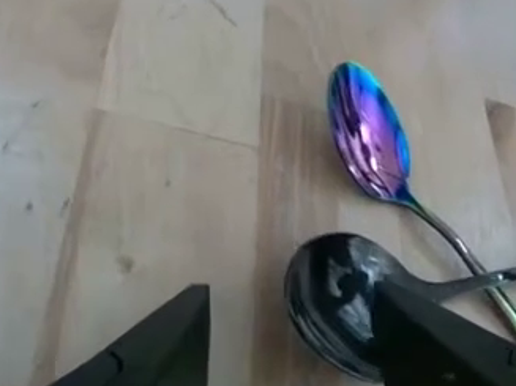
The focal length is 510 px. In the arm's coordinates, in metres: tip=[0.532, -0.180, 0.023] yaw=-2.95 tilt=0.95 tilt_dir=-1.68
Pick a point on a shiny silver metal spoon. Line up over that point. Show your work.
Shiny silver metal spoon: pixel (346, 304)
Going straight down, the gripper lands at: (253, 323)
Error right in the image ≈ 0.014 m
Error up in the image ≈ 0.000 m
Image right, in the arm's axes = (cos(yaw), sin(yaw)) = (cos(-2.95), sin(-2.95)) = (-0.982, -0.190)
Image up, in the arm's axes = (-sin(yaw), cos(yaw)) = (0.190, -0.982)
Move = error right × image right + error up × image up = 0.014 × (-0.982, -0.190) + 0.000 × (0.190, -0.982) = (-0.014, -0.003) m
New position = tip + move = (0.532, -0.180) + (-0.014, -0.003) = (0.518, -0.183) m
Length of the move = √((-0.014)² + (-0.003)²) = 0.014 m
Lined up to begin with (within 0.02 m)? 0.014 < 0.02, so yes
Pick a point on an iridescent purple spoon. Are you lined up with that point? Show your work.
Iridescent purple spoon: pixel (370, 134)
Going straight down, the gripper lands at: (253, 323)
Error right in the image ≈ 0.031 m
Error up in the image ≈ 0.055 m
Image right, in the arm's axes = (cos(yaw), sin(yaw)) = (cos(-2.95), sin(-2.95)) = (-0.982, -0.190)
Image up, in the arm's axes = (-sin(yaw), cos(yaw)) = (0.190, -0.982)
Move = error right × image right + error up × image up = 0.031 × (-0.982, -0.190) + 0.055 × (0.190, -0.982) = (-0.020, -0.060) m
New position = tip + move = (0.532, -0.180) + (-0.020, -0.060) = (0.512, -0.240) m
Length of the move = √((-0.020)² + (-0.060)²) = 0.063 m
Lined up (within 0.02 m)? 0.063 ≥ 0.02, so no
